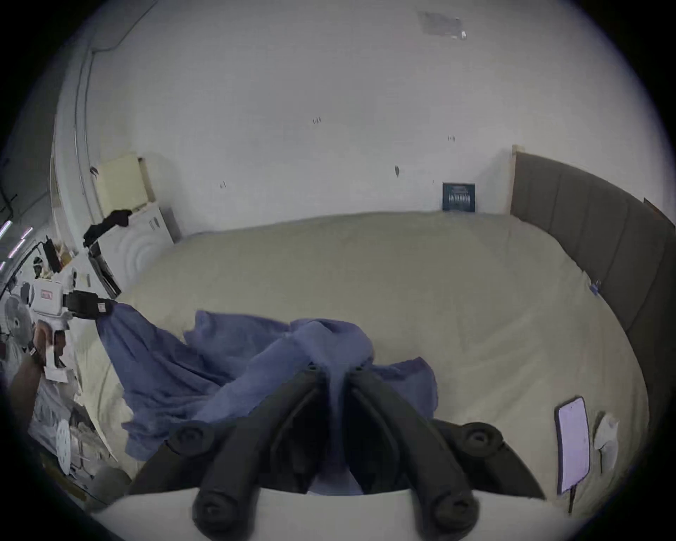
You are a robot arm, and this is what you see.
Now determine: the spot at pixel (349, 300) or the spot at pixel (390, 116), which is farther from the camera? Answer in a sentence.
The spot at pixel (390, 116) is the more distant one.
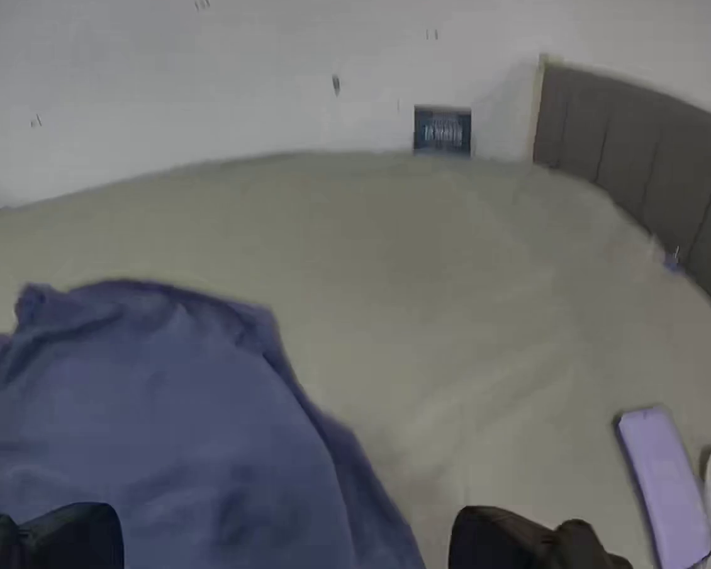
Now determine: the spot at pixel (564, 149) or the spot at pixel (153, 267), which is farther from the camera? Answer in a sentence.
The spot at pixel (564, 149) is the more distant one.
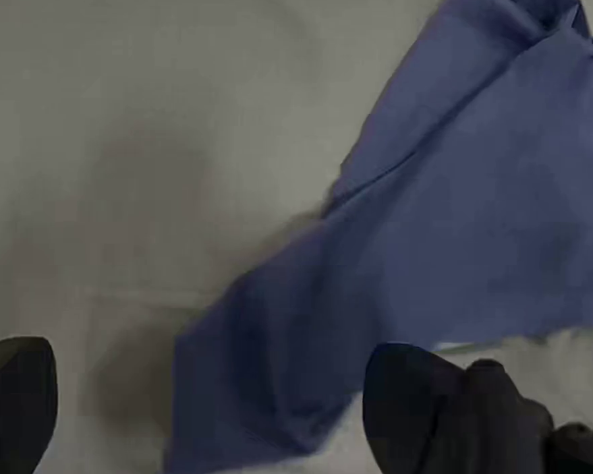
Now determine: the spot at pixel (347, 113) or the spot at pixel (469, 62), which is farther from the camera? Answer in a sentence.
The spot at pixel (469, 62) is the more distant one.
